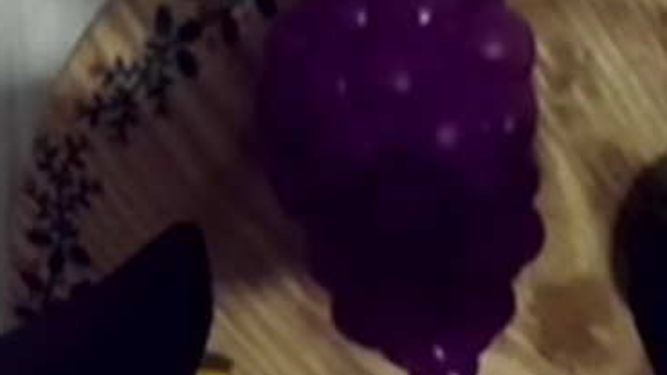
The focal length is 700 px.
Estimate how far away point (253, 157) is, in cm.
18.7
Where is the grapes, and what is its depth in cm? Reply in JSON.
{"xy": [406, 159], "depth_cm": 14.5}
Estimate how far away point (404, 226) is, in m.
0.149
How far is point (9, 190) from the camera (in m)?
0.183
